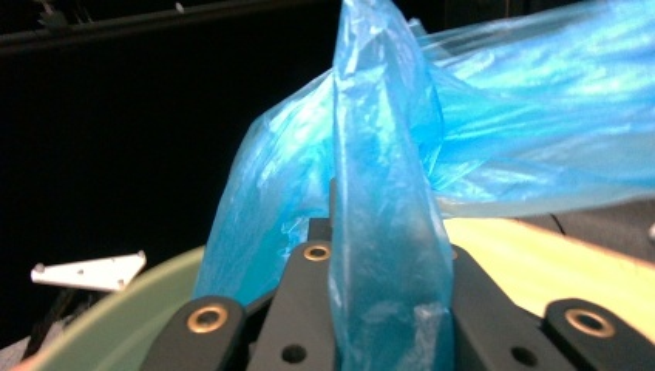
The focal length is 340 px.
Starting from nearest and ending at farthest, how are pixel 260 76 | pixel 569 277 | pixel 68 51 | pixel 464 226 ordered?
pixel 569 277 → pixel 464 226 → pixel 68 51 → pixel 260 76

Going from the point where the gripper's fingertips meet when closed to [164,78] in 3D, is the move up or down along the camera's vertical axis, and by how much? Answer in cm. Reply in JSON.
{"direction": "up", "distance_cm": 30.7}

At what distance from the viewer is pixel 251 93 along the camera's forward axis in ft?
3.57

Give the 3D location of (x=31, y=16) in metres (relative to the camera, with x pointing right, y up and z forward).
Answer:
(-0.676, 0.387, 0.766)

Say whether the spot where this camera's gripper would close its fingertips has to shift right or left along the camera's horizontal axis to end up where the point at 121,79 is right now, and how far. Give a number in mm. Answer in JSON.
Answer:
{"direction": "left", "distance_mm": 551}

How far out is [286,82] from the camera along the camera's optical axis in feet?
3.76

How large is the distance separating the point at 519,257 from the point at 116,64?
3.264ft

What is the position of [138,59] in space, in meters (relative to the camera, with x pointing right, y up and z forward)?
(-0.502, 0.335, 0.888)

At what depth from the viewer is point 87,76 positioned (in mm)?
838

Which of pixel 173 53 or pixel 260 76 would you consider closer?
pixel 173 53

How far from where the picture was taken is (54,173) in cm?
86.6

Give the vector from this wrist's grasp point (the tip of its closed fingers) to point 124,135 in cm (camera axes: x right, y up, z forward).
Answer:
(-57.0, 14.5, 81.2)

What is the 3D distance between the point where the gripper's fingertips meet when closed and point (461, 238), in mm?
450

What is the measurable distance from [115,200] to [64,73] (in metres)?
0.35

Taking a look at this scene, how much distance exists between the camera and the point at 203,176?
42.78 inches

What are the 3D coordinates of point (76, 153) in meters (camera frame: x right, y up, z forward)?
(-0.660, 0.083, 0.878)

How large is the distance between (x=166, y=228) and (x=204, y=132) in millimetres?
332

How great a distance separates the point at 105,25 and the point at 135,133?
0.905ft

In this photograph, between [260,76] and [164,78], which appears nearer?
[164,78]

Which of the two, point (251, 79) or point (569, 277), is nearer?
point (569, 277)

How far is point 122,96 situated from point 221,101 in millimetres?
267

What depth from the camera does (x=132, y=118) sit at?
3.025ft

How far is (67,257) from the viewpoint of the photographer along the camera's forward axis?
951mm

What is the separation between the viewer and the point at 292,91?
1.17m

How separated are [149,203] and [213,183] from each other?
0.661ft

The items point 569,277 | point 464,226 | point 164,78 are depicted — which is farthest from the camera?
point 164,78

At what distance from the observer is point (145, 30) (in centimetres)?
87.9
